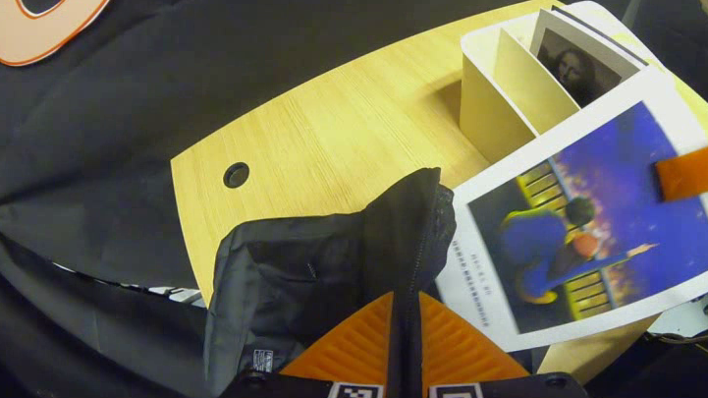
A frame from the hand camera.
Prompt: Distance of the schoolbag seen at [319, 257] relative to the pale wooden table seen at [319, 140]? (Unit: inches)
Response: approximately 10.3 in

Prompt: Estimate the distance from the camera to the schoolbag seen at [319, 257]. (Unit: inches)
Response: approximately 16.0 in

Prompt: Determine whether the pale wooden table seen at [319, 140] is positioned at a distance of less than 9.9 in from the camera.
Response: no

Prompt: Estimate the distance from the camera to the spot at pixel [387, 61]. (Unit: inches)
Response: approximately 24.0 in

